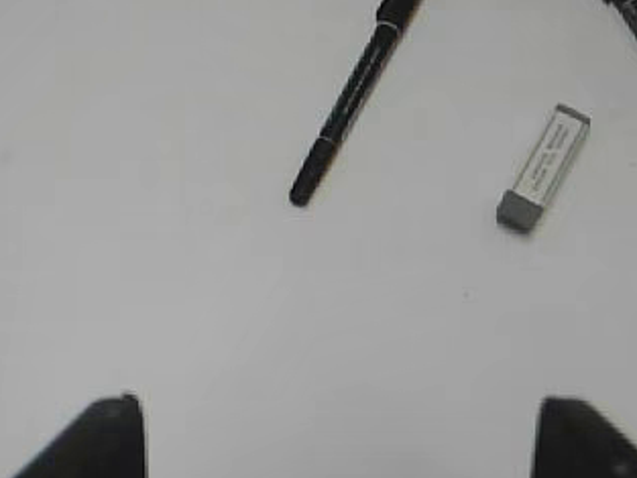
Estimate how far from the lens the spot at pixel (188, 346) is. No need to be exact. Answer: 0.36 m
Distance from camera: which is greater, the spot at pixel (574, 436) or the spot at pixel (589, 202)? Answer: the spot at pixel (589, 202)
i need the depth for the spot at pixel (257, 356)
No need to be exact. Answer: 0.36 m
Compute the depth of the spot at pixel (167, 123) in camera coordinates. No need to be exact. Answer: 0.40 m
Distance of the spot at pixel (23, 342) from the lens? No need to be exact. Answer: 0.35 m
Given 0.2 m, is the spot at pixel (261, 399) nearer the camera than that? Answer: no
